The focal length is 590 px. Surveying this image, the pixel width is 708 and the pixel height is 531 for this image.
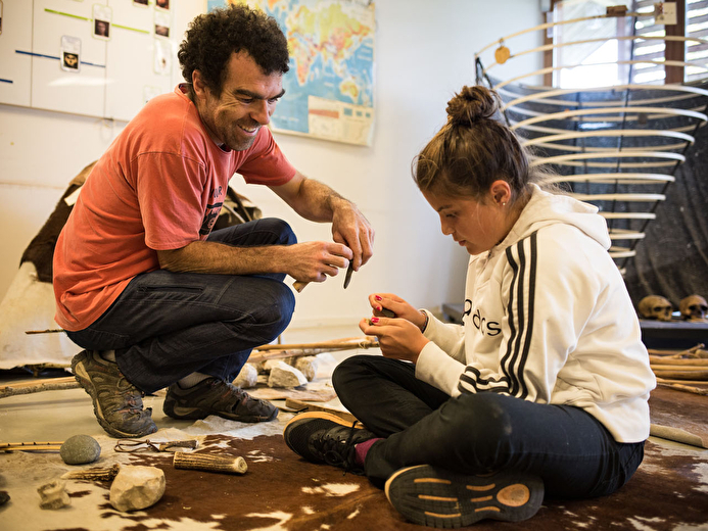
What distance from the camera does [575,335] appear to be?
3.52 ft

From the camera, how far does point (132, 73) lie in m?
3.18

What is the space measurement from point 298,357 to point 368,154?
2.05 m

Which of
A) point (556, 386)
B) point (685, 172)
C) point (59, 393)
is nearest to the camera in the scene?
point (556, 386)

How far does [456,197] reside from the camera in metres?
1.26

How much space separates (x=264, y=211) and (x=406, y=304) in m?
2.35

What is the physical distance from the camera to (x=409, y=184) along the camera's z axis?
4.38 meters

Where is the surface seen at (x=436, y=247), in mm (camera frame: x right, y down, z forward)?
(638, -138, 4526)

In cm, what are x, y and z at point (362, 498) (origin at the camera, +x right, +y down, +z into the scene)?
(2, 46, 117)

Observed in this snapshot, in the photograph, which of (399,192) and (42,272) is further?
(399,192)

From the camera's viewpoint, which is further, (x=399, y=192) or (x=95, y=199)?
(x=399, y=192)

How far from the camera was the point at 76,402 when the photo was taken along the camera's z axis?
2038 mm

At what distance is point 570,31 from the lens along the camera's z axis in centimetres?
484

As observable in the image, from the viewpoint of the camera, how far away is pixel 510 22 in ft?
15.9

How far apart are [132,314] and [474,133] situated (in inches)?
41.0

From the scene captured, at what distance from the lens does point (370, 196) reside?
13.7 feet

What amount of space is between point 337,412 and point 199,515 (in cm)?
68

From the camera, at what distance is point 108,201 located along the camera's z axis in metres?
1.64

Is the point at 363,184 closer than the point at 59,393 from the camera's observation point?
No

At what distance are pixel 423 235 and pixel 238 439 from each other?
307 cm

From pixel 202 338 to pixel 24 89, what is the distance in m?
2.05

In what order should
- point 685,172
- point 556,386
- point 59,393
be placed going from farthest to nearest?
point 685,172
point 59,393
point 556,386

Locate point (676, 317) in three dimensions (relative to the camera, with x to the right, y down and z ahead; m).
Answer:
(2.10, 0.34, 3.81)
